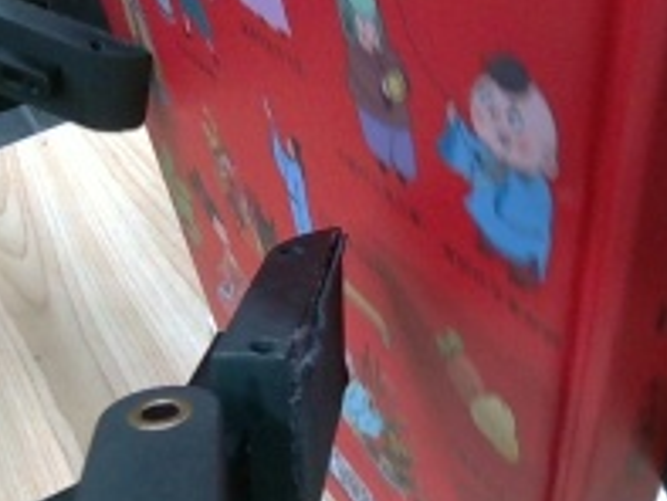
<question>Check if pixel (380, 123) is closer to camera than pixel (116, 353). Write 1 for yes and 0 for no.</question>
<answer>1</answer>
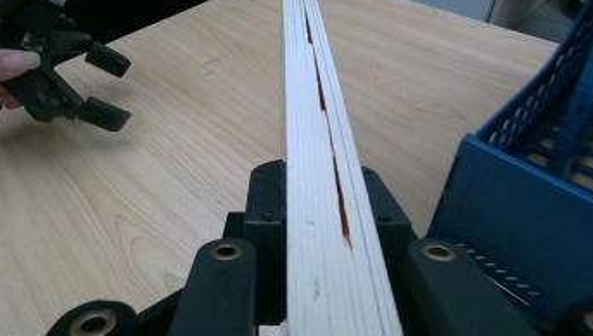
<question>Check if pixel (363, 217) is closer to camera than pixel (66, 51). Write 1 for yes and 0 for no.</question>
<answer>1</answer>
